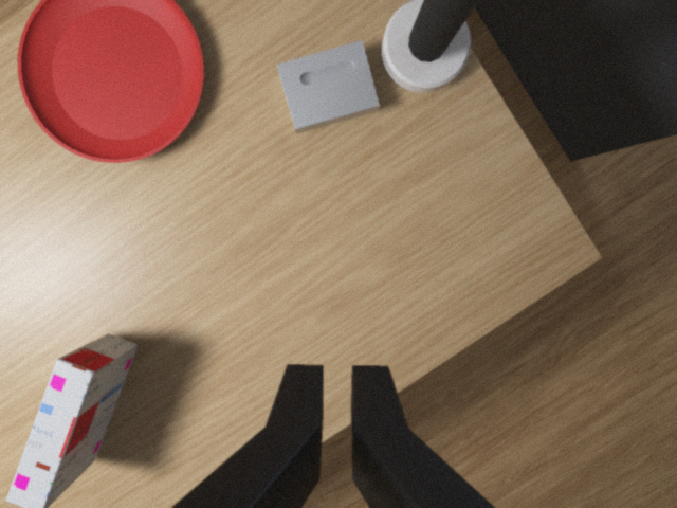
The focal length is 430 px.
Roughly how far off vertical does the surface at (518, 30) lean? About 0°
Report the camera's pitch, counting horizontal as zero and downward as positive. About 86°
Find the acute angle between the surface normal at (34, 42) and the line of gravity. About 33°
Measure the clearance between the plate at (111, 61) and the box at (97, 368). About 186mm
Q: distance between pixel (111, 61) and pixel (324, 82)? About 227mm
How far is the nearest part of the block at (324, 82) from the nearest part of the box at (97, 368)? About 292mm
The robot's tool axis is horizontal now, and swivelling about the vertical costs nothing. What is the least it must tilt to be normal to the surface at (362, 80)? About 90°
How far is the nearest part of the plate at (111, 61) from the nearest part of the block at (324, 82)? About 76mm
